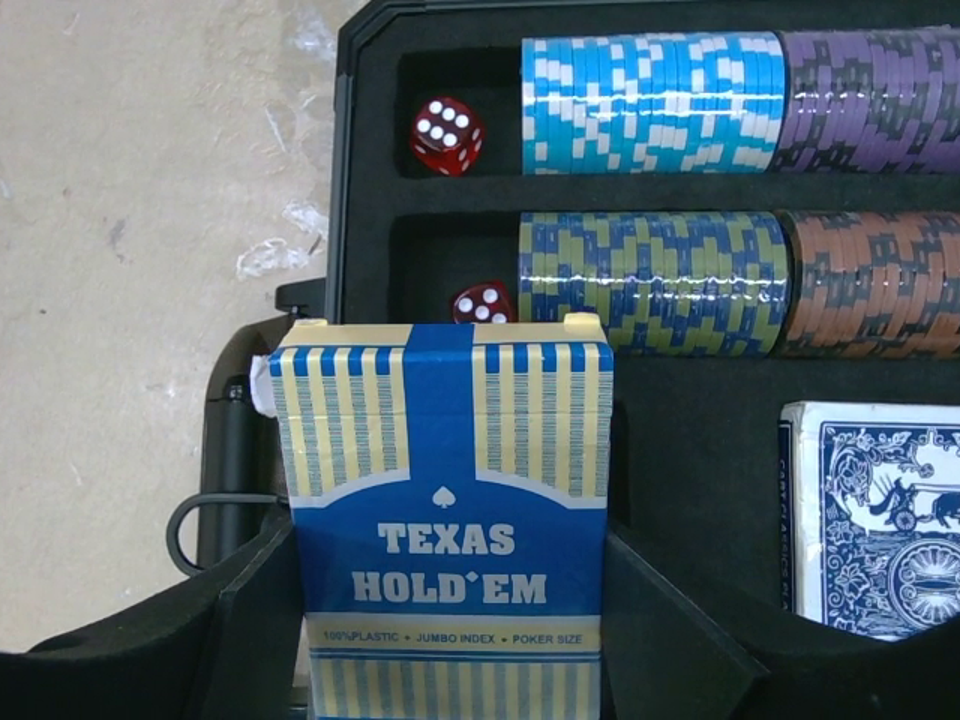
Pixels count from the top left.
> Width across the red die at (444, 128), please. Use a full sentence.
Edge to edge, the red die at (444, 128) spans 2.2cm.
